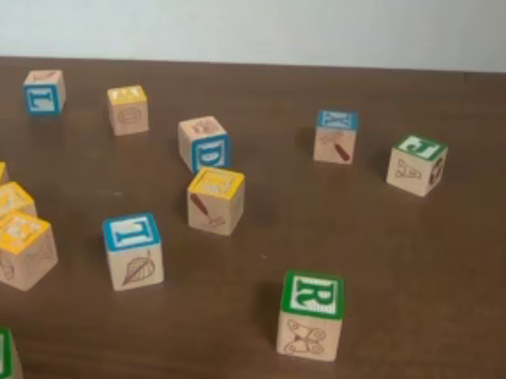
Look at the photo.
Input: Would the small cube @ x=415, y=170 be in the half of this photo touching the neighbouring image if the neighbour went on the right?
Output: yes
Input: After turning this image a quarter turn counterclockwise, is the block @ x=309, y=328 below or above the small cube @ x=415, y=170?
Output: below
